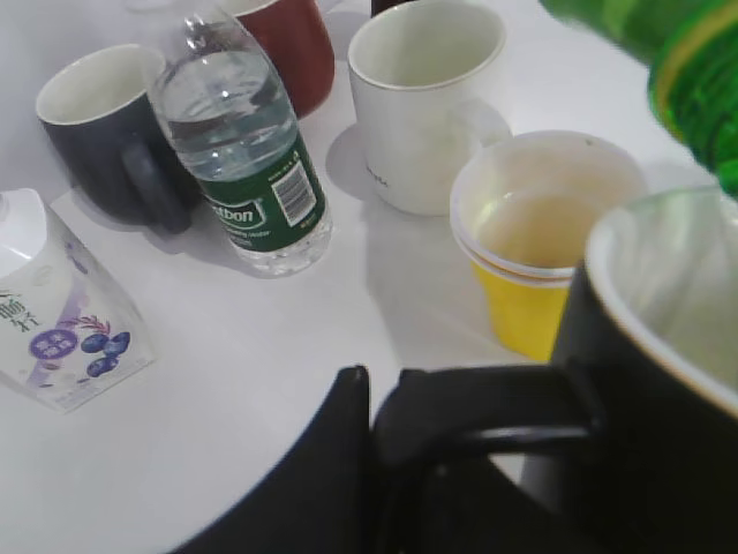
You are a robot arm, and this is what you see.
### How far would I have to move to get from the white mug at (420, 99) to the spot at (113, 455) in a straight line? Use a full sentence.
The distance from the white mug at (420, 99) to the spot at (113, 455) is 22.7 centimetres.

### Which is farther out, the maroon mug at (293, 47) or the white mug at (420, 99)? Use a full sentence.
Seen from the camera, of the maroon mug at (293, 47) and the white mug at (420, 99) the further one is the maroon mug.

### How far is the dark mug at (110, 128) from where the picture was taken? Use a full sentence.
The dark mug at (110, 128) sits 31.3 centimetres from the camera.

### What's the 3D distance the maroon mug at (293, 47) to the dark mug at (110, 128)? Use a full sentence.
Measured in 3D, the distance from the maroon mug at (293, 47) to the dark mug at (110, 128) is 13.8 centimetres.

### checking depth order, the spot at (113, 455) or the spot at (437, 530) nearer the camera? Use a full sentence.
For the spot at (113, 455) versus the spot at (437, 530), closer to the camera is the spot at (437, 530).

